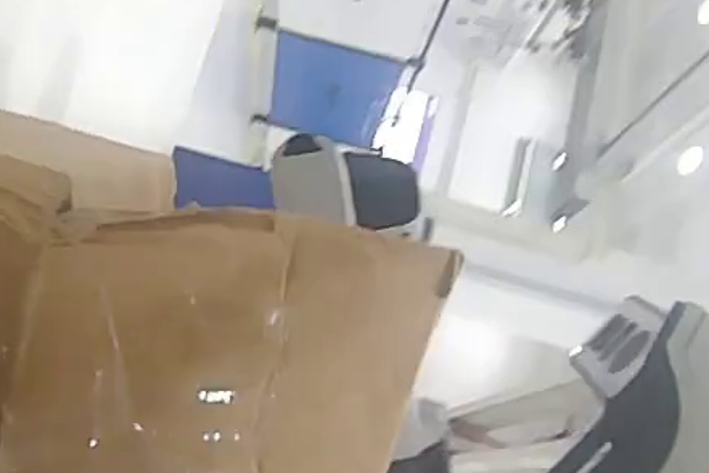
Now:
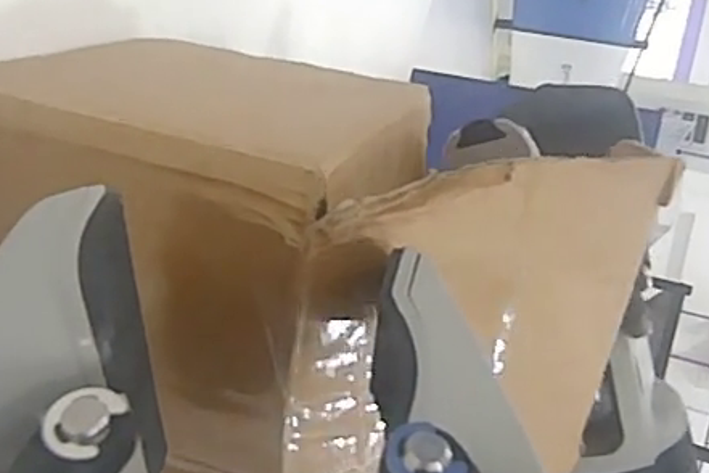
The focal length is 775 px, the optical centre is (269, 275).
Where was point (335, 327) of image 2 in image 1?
moved
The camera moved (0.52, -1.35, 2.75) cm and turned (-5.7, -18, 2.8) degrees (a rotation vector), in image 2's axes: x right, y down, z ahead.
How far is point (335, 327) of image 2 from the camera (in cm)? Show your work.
In image 1: it moved, so can't triangulate
Estimated depth ≈ 13.5 cm
